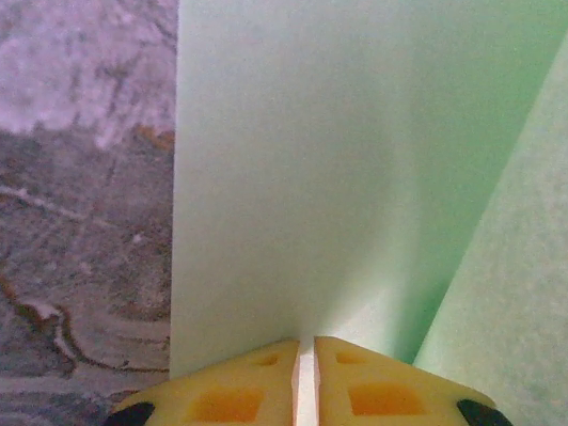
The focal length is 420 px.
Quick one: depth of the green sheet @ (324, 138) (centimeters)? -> 6.2 centimeters
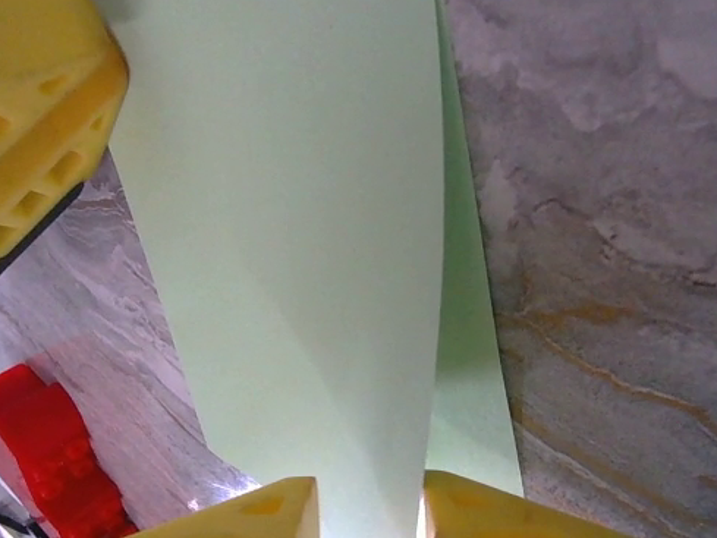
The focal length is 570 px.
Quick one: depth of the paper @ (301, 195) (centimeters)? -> 10.5 centimeters
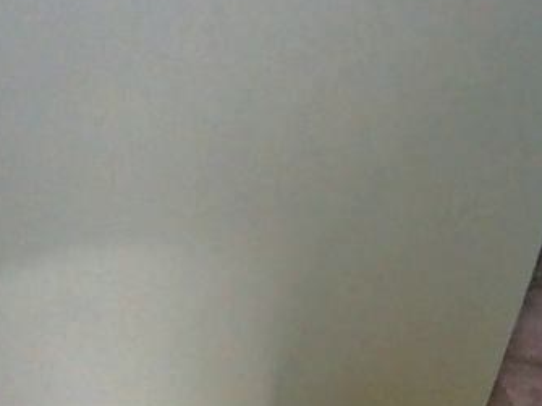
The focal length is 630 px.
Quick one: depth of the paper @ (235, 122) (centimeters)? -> 7.7 centimeters
